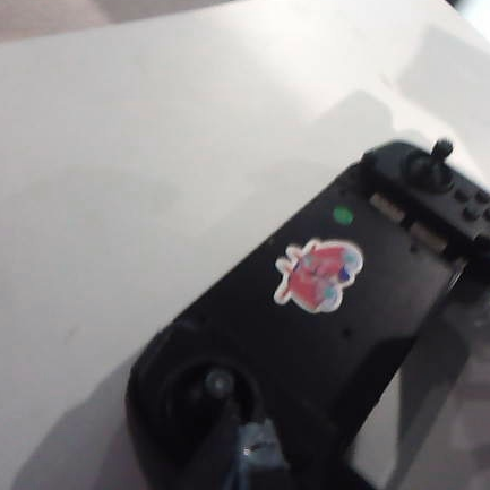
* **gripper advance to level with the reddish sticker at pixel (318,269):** 12.9 cm
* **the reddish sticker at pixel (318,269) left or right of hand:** Right
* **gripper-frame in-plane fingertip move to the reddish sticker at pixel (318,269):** 1.9 cm to the right, then 5.4 cm down
